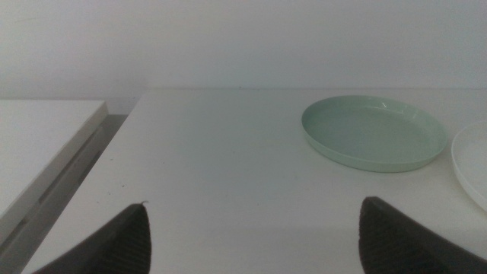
the mint green bowl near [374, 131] left-right offset from the jaws: Right: 18 cm.
forward reach from the fingertips to the mint green bowl: 35 cm.
